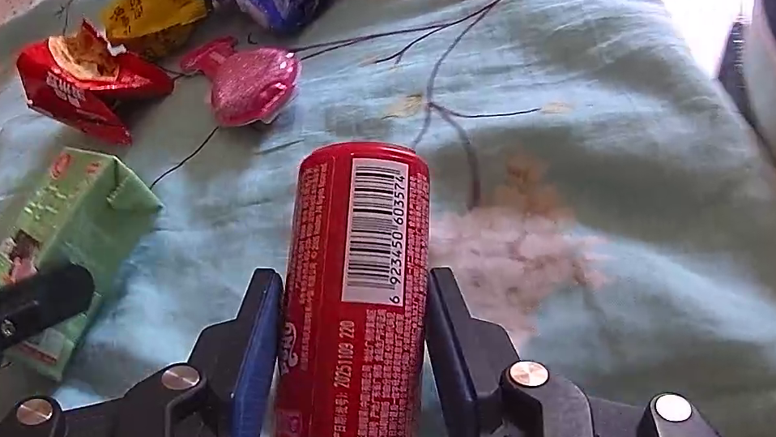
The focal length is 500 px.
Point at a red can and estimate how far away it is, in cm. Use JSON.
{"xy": [351, 327], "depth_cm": 9.7}
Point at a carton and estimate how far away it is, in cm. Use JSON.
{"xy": [71, 238], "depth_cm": 15.4}
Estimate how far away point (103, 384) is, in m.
0.15
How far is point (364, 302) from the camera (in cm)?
9.9
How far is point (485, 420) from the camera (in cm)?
7.2
